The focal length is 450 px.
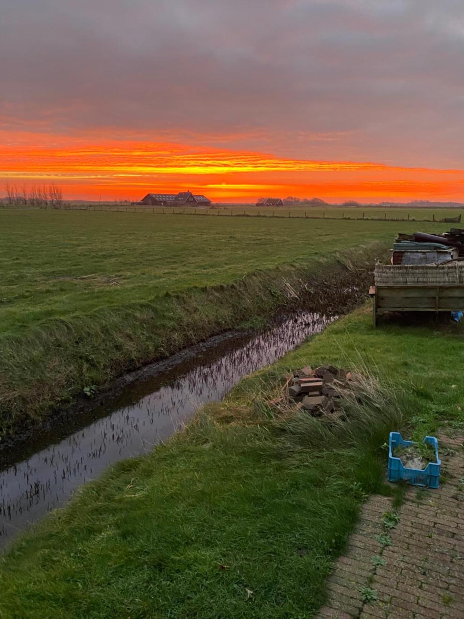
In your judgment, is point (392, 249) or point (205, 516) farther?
point (392, 249)

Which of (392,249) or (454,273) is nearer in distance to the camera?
(454,273)

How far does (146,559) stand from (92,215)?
72088 millimetres

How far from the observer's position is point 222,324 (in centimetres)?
1587

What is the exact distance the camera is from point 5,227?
1620 inches

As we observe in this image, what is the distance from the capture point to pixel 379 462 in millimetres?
5773

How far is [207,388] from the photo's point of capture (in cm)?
1113

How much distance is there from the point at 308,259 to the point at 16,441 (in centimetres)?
1944

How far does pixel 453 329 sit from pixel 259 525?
982 cm

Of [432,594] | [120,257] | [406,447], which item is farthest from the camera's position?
[120,257]

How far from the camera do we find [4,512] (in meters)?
6.62

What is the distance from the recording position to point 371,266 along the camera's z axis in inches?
1172

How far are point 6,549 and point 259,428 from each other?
3.75 meters

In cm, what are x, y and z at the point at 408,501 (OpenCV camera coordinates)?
(197, 215, 502)

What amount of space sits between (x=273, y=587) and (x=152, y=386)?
25.4ft

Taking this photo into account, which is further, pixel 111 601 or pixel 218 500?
pixel 218 500

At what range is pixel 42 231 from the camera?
3827 cm

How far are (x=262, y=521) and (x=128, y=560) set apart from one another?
1411 millimetres

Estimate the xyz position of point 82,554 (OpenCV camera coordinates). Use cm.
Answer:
(-156, 255, 461)

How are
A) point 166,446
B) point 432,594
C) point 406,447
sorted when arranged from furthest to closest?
point 166,446
point 406,447
point 432,594

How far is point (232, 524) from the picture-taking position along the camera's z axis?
475 cm

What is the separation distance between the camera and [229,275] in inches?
761

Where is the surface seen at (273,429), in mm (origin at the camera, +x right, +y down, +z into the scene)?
(643, 1879, 6974)
